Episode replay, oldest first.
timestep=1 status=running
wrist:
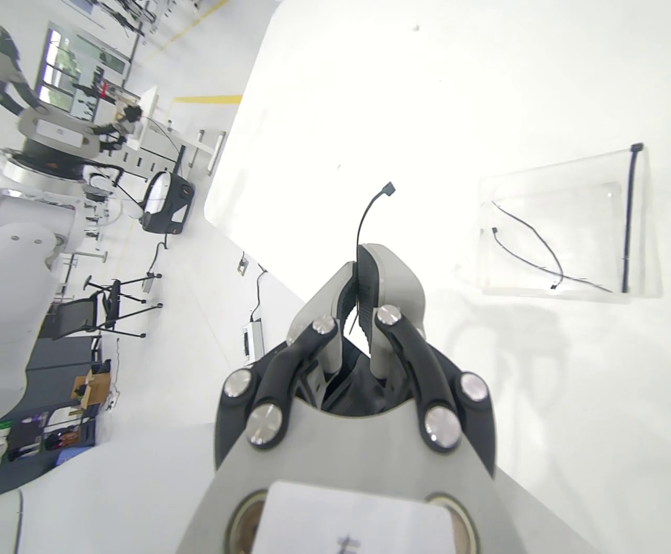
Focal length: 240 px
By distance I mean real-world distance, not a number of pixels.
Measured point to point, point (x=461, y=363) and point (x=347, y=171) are 28.6 centimetres apart.
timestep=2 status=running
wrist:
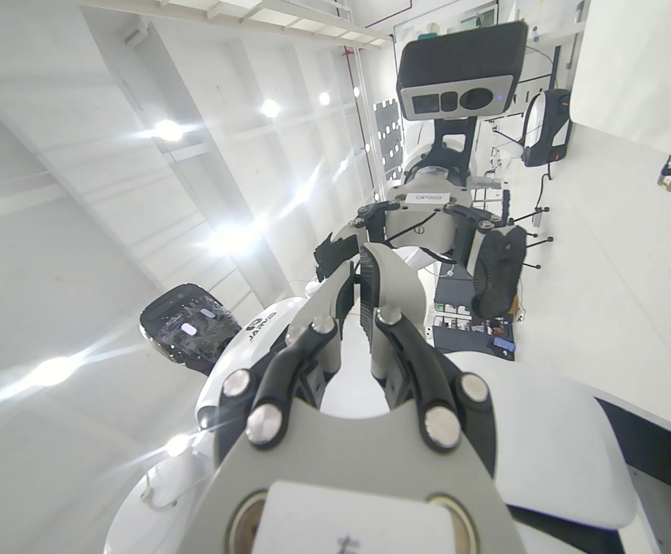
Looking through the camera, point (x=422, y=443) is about 5.5 centimetres away.
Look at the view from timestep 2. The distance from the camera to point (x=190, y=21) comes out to 399.0 centimetres.
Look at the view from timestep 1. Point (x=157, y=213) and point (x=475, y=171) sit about 308.0 centimetres from each other.
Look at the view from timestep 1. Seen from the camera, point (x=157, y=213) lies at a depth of 240.1 centimetres.
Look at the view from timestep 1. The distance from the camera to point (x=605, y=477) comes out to 15.4 centimetres.
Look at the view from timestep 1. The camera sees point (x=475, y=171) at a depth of 23.9 centimetres.
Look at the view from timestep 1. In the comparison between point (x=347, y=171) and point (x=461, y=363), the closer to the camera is point (x=461, y=363).
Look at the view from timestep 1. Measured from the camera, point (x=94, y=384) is 327.5 centimetres away.
